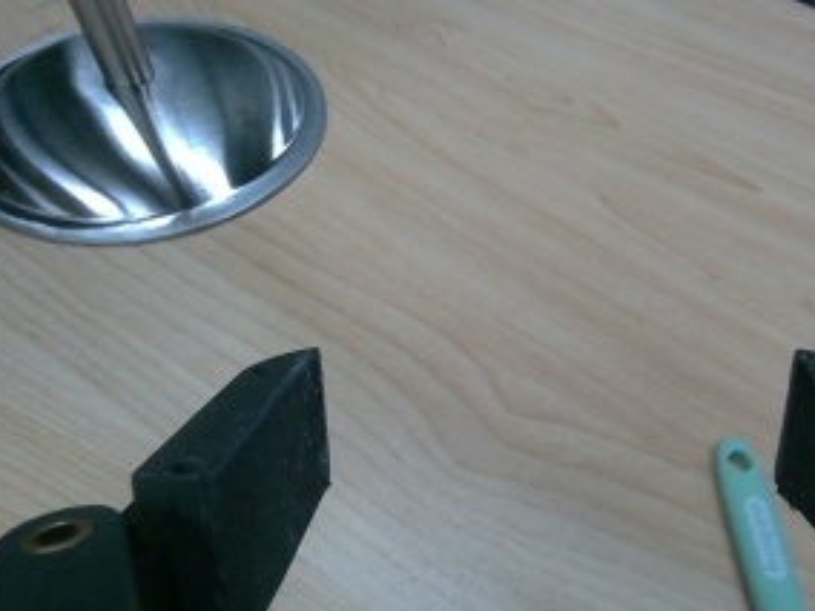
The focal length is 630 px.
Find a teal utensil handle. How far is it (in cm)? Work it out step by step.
Pixel: (764, 552)
Edge pixels: (741, 572), (791, 557)
Apparent span = √((791 − 741)² + (572 − 557)²) = 52 px
True span ≈ 1.5 cm
Distance = focal length × true span ÷ apparent span = 630 × 1.5 ÷ 52 = 18.2 cm
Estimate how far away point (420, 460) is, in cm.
19.0
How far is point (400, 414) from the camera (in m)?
0.198
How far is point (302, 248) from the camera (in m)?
0.232
